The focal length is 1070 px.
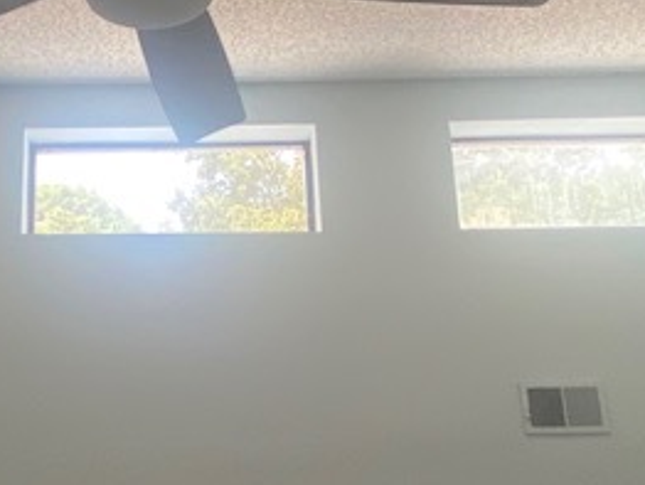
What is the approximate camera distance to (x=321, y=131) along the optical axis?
3.47m

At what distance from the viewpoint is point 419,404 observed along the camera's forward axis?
3.22 m

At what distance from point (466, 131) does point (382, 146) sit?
30cm

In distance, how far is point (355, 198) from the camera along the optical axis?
11.2 ft

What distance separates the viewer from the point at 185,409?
310 cm

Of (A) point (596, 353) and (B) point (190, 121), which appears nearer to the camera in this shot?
(B) point (190, 121)

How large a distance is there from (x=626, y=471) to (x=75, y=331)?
1.66 m

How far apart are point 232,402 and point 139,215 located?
0.69 meters

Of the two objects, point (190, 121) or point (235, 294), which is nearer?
point (190, 121)

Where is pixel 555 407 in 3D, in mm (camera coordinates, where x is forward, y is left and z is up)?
(3273, -675, -489)

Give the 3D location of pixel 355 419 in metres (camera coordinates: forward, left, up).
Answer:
(3.18, -0.09, -0.52)

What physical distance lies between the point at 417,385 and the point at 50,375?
109 centimetres

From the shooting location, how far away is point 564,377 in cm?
331

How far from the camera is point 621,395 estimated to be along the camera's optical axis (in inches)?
131

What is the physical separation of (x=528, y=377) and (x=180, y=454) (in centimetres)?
106

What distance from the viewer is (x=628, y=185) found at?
3.67 m

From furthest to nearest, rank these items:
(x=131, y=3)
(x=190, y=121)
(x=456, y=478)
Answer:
(x=456, y=478), (x=190, y=121), (x=131, y=3)

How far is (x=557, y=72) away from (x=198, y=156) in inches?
46.6

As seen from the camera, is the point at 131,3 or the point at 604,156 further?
the point at 604,156

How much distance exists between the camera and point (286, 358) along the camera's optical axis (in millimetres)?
3205

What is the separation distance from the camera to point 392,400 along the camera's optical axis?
3211 mm

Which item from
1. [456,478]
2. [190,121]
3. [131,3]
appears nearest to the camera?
[131,3]

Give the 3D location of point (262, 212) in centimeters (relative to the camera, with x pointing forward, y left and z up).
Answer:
(346, 20, 9)
